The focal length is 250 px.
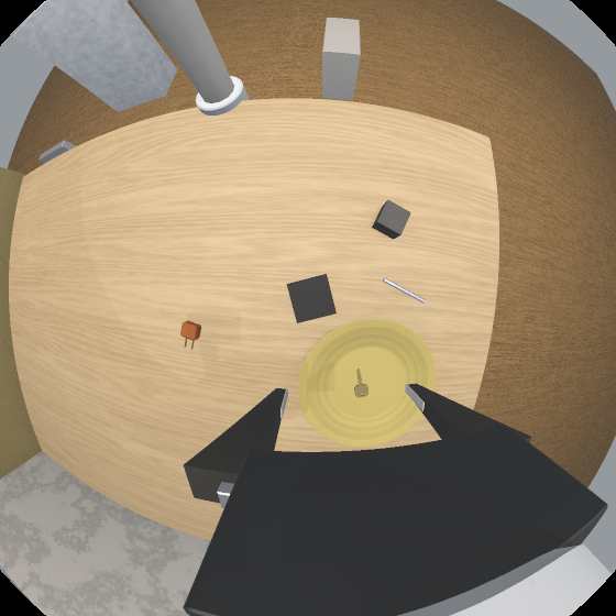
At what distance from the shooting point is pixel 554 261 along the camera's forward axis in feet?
3.677

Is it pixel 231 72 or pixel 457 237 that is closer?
pixel 457 237

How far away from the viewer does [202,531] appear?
16.77 inches

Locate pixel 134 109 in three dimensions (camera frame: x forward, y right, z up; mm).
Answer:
(1131, -1288, 1476)

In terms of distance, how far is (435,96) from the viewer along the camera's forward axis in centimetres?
105.5

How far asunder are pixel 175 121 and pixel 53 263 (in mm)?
433

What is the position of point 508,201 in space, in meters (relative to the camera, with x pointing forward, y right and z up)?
(1.107, 1.239, 0.655)

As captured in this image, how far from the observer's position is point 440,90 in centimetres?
104.5

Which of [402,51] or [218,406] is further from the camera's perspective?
[402,51]

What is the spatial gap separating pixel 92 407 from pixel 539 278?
218.5 cm

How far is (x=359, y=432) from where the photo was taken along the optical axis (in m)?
0.358

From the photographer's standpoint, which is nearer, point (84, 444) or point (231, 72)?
point (84, 444)

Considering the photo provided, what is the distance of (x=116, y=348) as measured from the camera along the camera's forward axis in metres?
0.379

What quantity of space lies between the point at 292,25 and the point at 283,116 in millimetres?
1930

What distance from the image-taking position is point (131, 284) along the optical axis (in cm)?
36.5

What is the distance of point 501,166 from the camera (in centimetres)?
108.3

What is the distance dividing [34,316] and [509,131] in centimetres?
258.1
